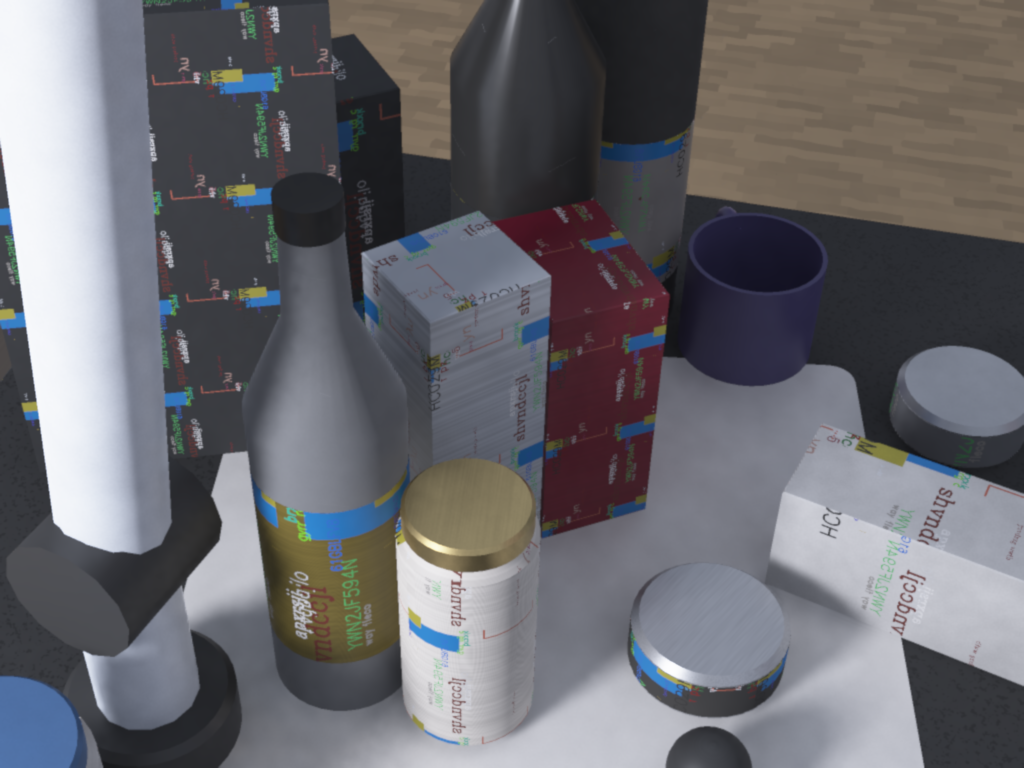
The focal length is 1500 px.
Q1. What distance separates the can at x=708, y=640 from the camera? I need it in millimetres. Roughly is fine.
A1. 784

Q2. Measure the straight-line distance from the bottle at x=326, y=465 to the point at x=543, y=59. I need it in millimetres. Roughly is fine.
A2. 268

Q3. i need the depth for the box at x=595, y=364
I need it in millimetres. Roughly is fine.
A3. 806

